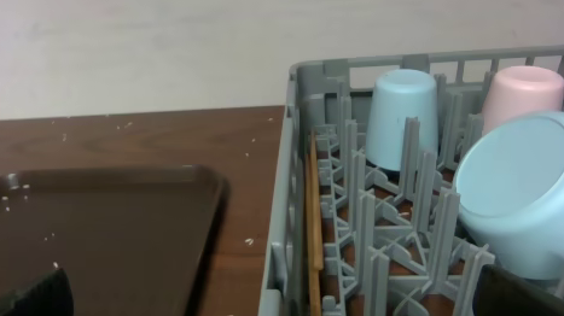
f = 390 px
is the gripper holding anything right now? no, nothing visible in its grasp
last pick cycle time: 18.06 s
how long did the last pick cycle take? 18.06 s
The light-blue cup near column 402, row 117: how far in front of the fingers, along the direction the hand points? 27.4 centimeters
In which direction and by how much should the end effector translate sideways to align with the light-blue cup near column 402, row 117? 11.6 centimeters to the right
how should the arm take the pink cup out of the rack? grip gently and lift straight up
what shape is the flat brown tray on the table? rectangular with rounded corners
how far in front of the tool tip is the pale cup near column 524, row 93, along the approach 25.4 centimeters
